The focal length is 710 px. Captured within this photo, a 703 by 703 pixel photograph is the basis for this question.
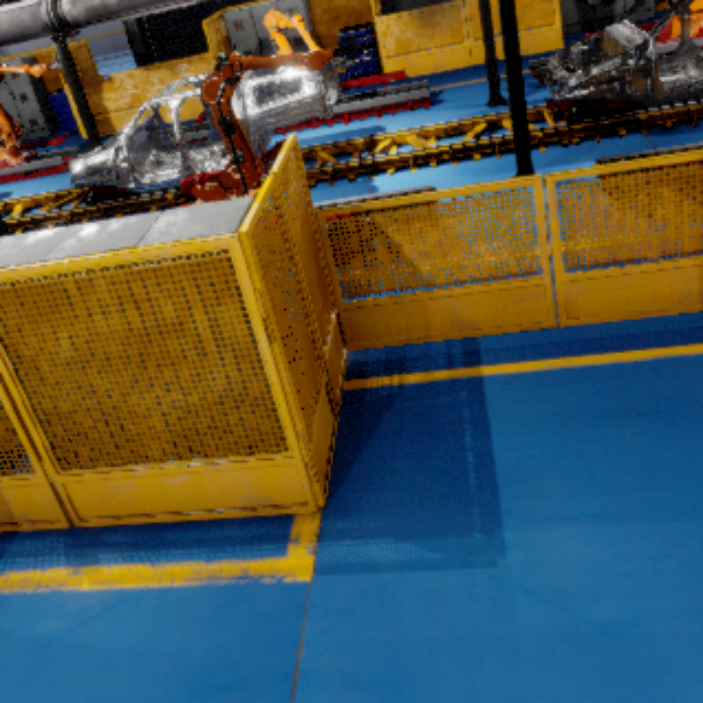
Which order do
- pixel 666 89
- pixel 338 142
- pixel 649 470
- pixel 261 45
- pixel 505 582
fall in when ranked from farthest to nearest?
pixel 261 45
pixel 338 142
pixel 666 89
pixel 649 470
pixel 505 582

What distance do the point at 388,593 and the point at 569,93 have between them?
791 cm

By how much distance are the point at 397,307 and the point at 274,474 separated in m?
2.17

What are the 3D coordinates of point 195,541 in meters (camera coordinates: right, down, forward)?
(-1.16, 1.32, 5.39)

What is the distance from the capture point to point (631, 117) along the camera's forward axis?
33.2ft

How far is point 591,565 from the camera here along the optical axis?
15.2 ft

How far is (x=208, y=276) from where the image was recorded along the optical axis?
4.53 m

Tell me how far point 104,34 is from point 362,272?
30870 millimetres

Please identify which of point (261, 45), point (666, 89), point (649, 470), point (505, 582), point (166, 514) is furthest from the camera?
point (261, 45)

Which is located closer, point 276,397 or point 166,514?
point 276,397

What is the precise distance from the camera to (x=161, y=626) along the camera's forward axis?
485 centimetres

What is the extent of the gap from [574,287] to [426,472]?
7.38 ft

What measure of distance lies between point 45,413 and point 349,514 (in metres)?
2.37

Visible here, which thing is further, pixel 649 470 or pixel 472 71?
pixel 472 71

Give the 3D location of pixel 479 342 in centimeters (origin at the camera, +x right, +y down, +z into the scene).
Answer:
(116, -14, 670)

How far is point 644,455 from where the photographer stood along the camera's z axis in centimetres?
525

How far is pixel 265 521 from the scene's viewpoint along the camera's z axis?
17.8ft

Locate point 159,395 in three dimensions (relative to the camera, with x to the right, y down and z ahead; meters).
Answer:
(-1.34, 0.27, 4.94)

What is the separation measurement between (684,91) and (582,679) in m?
8.40

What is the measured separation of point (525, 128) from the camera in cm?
899

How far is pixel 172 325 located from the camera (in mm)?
4769

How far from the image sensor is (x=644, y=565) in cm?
457

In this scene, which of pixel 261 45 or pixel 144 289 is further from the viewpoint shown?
pixel 261 45
